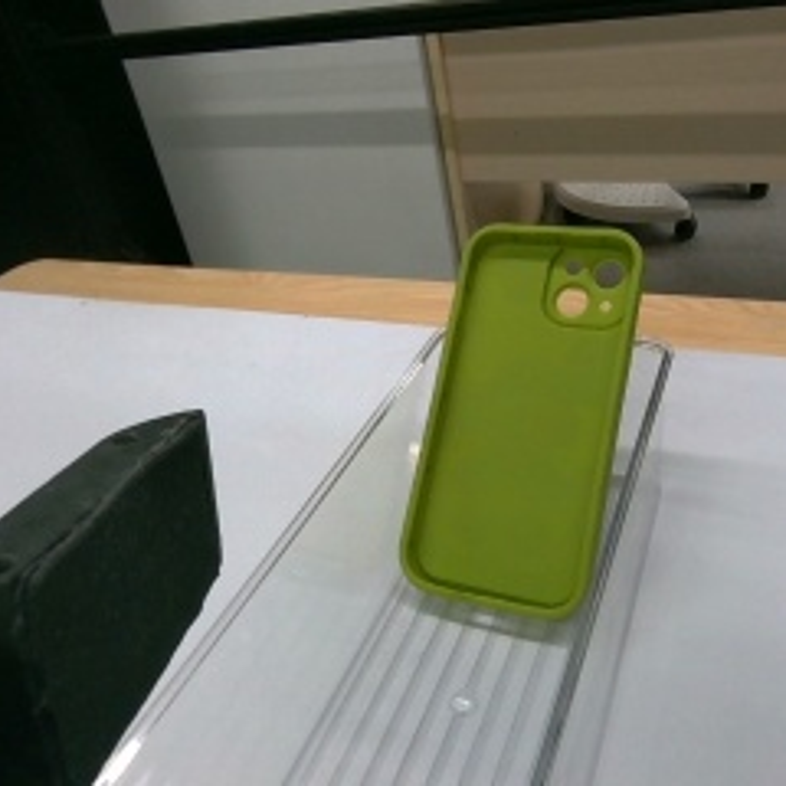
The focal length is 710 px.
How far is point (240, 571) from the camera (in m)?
0.309
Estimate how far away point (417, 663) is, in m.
0.258
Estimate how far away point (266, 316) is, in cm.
50.2
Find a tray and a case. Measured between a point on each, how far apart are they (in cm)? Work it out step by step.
Tray: at (469, 695), depth ≈ 24.6 cm
Case: at (522, 427), depth ≈ 28.4 cm
Gap across the image ≈ 9.4 cm
Depth gap = 28.4 - 24.6 = 3.8 cm
Total distance = sqrt(gap across the image^2 + depth gap^2) = sqrt(9.4^2 + 3.8^2) = 10.1 cm
